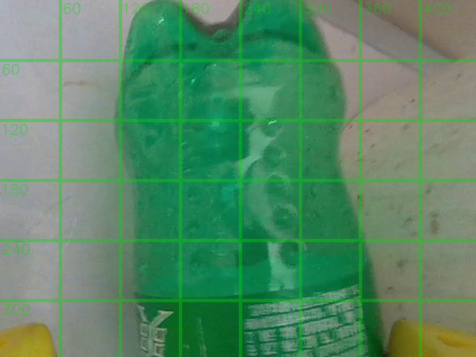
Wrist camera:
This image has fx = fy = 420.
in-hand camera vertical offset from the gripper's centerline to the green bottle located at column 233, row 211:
up: 0.034 m
